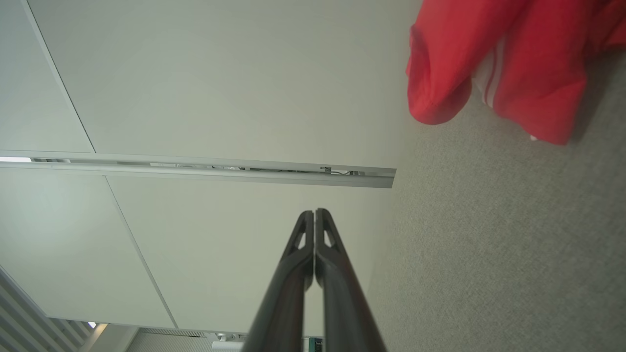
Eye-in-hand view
Depth check: which is nearer the camera, the point at 366,79 or the point at 243,298?
=> It looks like the point at 366,79 is nearer.
The point at 54,247 — depth, in centimetres?
=> The point at 54,247 sits about 102.6 cm away.
How far from the camera would you say the point at 540,254 is, in centimetres?
=> The camera is 15.2 cm from the point at 540,254.
Please tell me the depth of the point at 187,294 as seen from the camera. (in centimetres)
=> Estimated at 113.9 cm.
At what distance from the camera does the point at 390,91 appear, in centimetres?
=> The point at 390,91 sits about 66.5 cm away.
what depth is the point at 565,17 at
(in centimetres)
=> It's roughly 10.9 cm from the lens.
